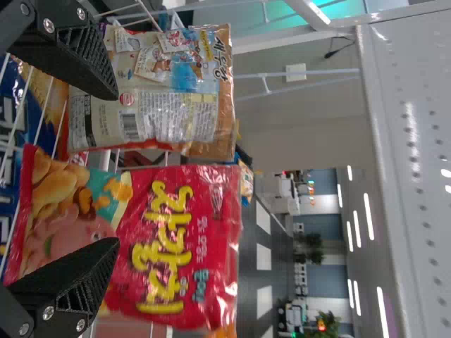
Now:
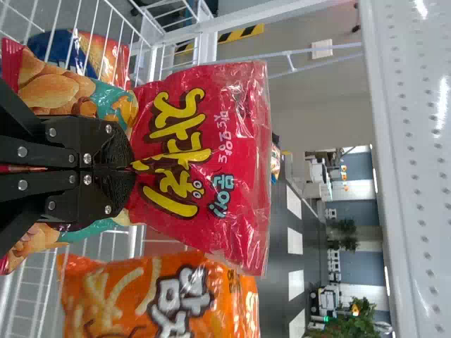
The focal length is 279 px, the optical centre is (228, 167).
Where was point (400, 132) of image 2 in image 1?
[414, 204]
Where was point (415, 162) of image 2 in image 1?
[434, 244]
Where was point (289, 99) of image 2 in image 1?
[263, 121]
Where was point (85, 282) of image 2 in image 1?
out of view
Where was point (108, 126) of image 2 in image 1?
moved
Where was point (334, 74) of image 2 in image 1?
[307, 98]
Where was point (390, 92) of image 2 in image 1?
[401, 155]
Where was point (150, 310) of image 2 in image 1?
out of view
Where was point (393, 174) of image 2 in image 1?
[409, 258]
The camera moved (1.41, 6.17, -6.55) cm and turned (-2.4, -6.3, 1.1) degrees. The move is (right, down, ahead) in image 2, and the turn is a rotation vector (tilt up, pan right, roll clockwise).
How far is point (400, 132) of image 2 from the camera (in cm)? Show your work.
Match in image 1: (414, 204)
Lens distortion: small
Without the rotation = (414, 204) rotated by (2.4, 6.3, -1.1) degrees = (462, 191)
Disparity in x = 462 − 400 = 62 px
Pixels from centre = 462 − 228 = 234 px
Depth = (focal length × move right − pixels from centre × move ahead) / disparity = (279 × 1.41 − 234 × (-6.55)) / 62 = (393.39 − (-1532.7)) / 62 = 1926.09 / 62 = 31.1 cm
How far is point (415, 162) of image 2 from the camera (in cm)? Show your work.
Match in image 1: (434, 244)
Lens distortion: small
Without the rotation = (434, 244) rotated by (2.4, 6.3, -1.1) degrees = (485, 234)
Disparity in y = 234 − 162 = 72 px
Pixels from centre = 234 − 167 = 67 px
Depth = (focal length × move down − pixels from centre × move ahead) / disparity = (279 × 6.17 − 67 × (-6.55)) / 72 = (1721.43 − (-438.85)) / 72 = 2160.28 / 72 = 30.0 cm
